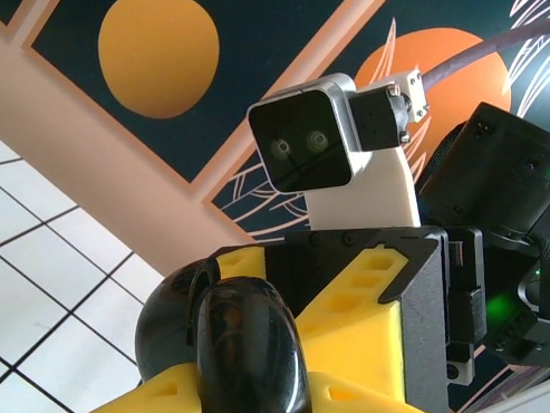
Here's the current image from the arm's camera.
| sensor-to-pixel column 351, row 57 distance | 63 centimeters |
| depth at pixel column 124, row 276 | 56 centimeters |
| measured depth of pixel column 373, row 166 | 19 centimeters |
